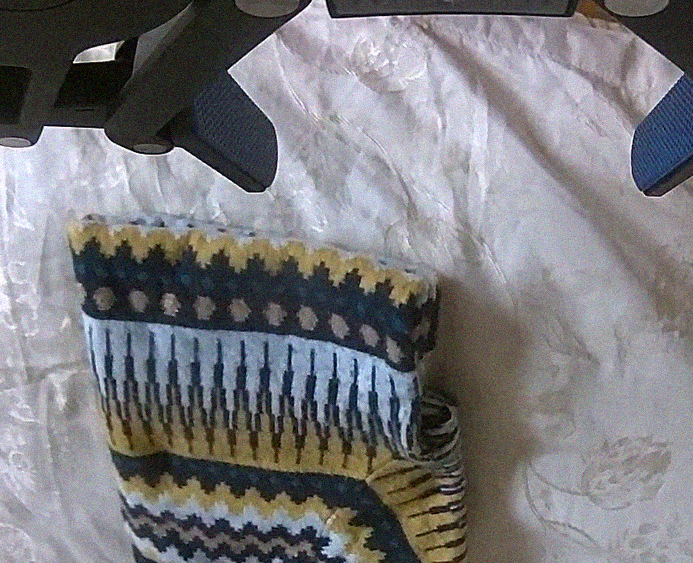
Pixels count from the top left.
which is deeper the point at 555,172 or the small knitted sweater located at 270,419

the small knitted sweater located at 270,419

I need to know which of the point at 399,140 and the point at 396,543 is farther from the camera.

the point at 396,543

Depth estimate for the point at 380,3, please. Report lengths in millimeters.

65mm

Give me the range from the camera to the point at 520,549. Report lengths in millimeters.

345mm

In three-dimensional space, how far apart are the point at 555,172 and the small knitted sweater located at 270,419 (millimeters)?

183mm

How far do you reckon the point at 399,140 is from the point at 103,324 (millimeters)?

173mm

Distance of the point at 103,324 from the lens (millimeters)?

304mm

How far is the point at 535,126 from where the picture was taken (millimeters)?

260mm

